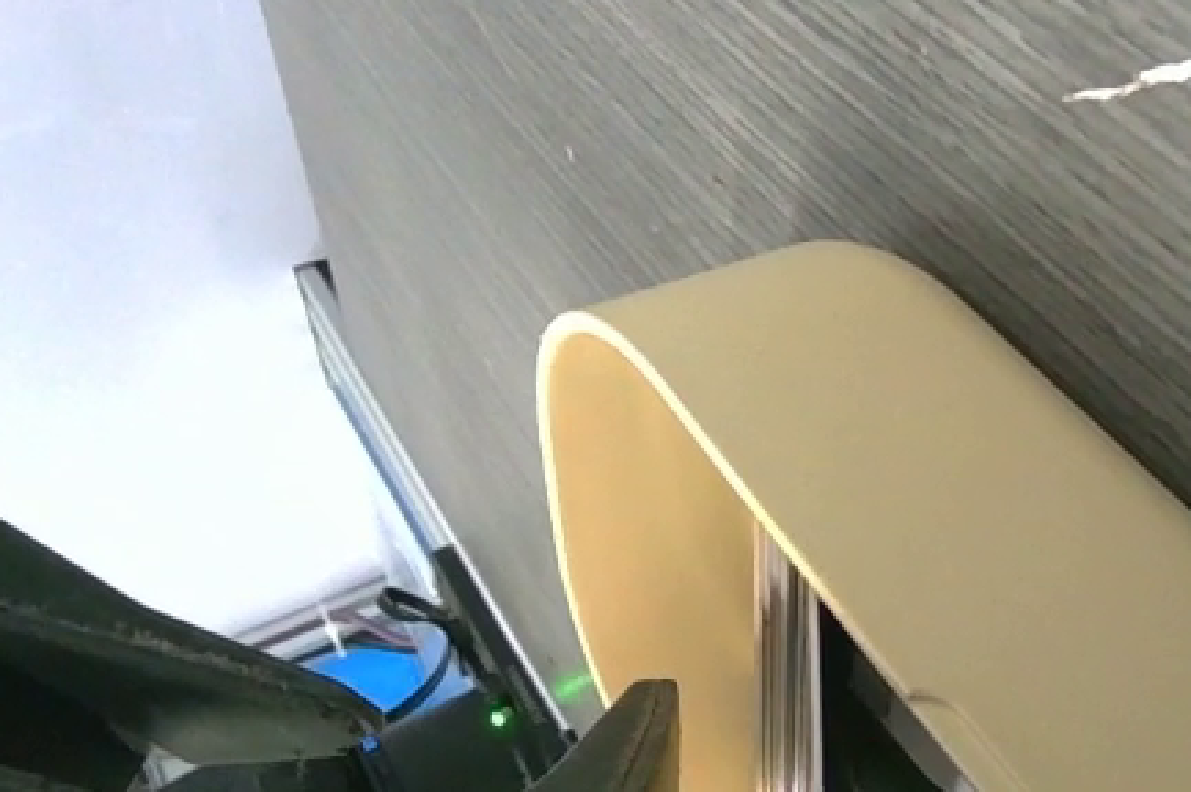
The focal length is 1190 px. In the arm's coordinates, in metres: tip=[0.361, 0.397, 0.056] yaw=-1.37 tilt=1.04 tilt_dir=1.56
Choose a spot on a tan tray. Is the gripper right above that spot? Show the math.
Tan tray: at (1043, 548)
Going straight down, the gripper lands at: (996, 589)
Offset right in the picture ≈ 0.029 m
Offset up in the picture ≈ 0.037 m
Picture right, in the arm's axes = (cos(yaw), sin(yaw)) = (cos(-1.37), sin(-1.37)) = (0.199, -0.980)
Picture up, in the arm's axes = (-sin(yaw), cos(yaw)) = (0.980, 0.199)
Move = offset right · picture right + offset up · picture up = 0.029 · (0.199, -0.980) + 0.037 · (0.980, 0.199) = (0.042, -0.021) m
New position = tip + move = (0.361, 0.397) + (0.042, -0.021) = (0.403, 0.376) m
Distance to move = √(0.042² + (-0.021)²) = 0.047 m
Lined up (within 0.02 m)? 0.047 ≥ 0.02, so no
